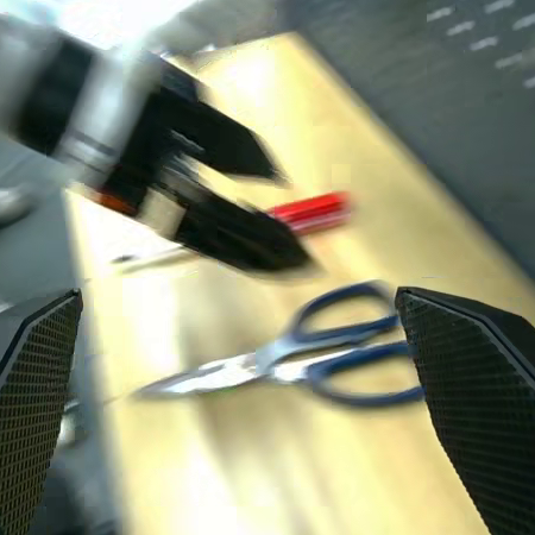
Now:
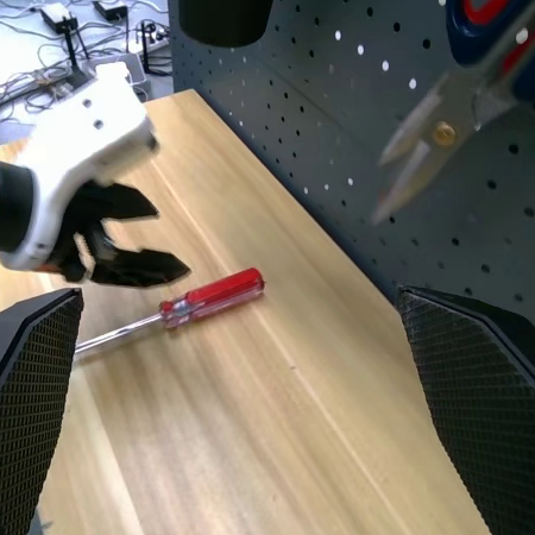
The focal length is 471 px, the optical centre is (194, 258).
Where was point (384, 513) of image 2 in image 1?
hidden
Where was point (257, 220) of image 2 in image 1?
[347, 152]
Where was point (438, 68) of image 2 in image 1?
out of view
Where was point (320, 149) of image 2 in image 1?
[427, 73]
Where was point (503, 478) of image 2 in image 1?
on the gripper
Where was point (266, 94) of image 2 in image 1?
[372, 20]
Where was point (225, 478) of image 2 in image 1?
[284, 387]
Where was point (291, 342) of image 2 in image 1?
[371, 270]
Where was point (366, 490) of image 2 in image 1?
hidden
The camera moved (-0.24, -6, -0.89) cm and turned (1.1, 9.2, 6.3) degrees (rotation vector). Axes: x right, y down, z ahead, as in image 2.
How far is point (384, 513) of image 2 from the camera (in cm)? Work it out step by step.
Match in image 1: hidden, so can't triangulate
Depth by eye ≈ 28.1 cm
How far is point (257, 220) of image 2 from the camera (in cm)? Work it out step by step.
Match in image 1: (347, 152)
Lens distortion: small
With the camera's turn undone = (347, 152) rotated by (-1.1, -9.2, -6.3) degrees = (255, 154)
Parallax in y = 154 - 220 = -66 px
Pixels from centre = 154 - 258 = -104 px
Depth = (focal length * move down - pixels from centre * move ahead) / parallax = (471 * (-6) - (-104) * (-0.89)) / (-66) = (-2826 - 92.56) / (-66) = -2918.56 / (-66) = 44.2 cm
